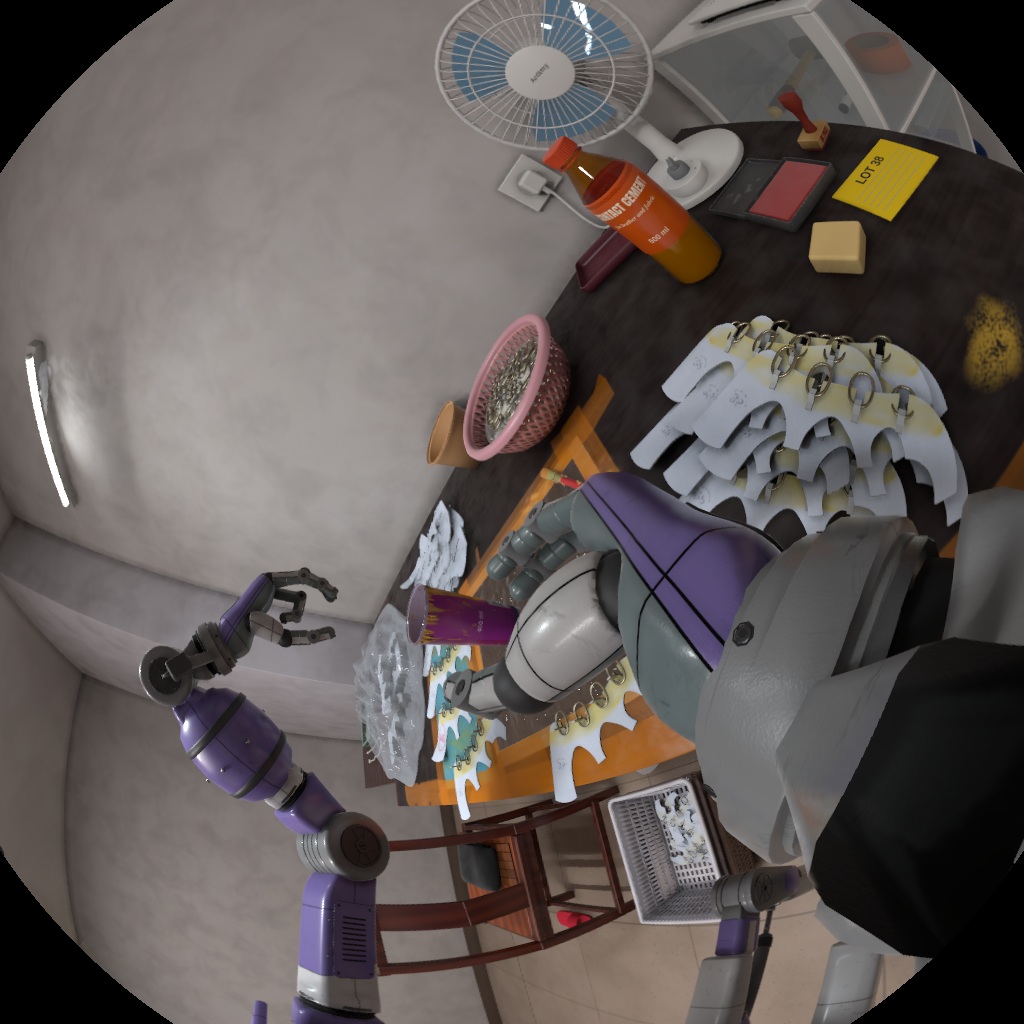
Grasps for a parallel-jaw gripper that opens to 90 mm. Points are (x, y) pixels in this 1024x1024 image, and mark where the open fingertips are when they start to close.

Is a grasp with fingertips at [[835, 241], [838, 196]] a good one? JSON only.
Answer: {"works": false, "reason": "finger_hits_object"}

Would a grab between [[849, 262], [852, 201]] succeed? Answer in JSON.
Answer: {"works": false, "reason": "finger_hits_object"}

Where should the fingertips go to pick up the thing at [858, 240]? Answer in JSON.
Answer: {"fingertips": [[803, 250], [883, 250]]}

